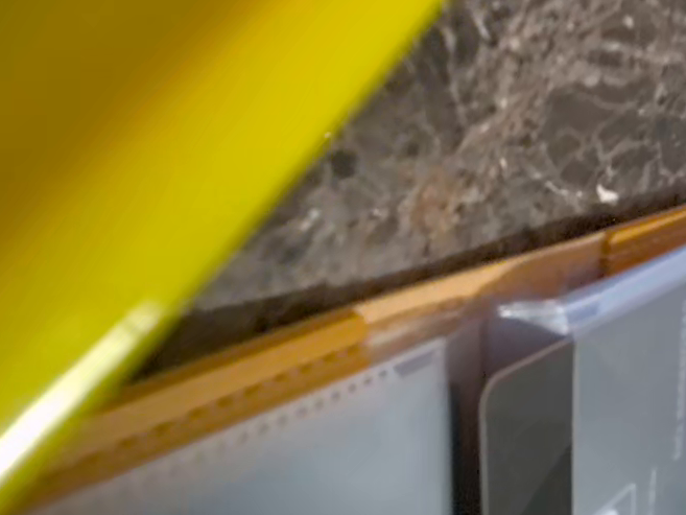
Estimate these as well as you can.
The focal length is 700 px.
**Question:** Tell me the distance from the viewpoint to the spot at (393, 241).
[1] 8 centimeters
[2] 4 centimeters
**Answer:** 1

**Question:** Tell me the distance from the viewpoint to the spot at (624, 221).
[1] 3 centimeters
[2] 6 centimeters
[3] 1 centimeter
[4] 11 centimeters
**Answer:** 4

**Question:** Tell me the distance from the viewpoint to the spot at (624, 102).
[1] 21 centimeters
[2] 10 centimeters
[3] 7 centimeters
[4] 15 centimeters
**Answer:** 2

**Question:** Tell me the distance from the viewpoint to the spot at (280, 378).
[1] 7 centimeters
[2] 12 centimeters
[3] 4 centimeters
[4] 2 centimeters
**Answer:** 1

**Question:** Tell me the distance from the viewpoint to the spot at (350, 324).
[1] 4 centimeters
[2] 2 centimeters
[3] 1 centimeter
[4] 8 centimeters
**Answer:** 4

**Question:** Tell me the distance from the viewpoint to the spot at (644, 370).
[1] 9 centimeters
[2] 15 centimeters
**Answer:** 1

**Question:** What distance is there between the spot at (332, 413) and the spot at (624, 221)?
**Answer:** 6 centimeters

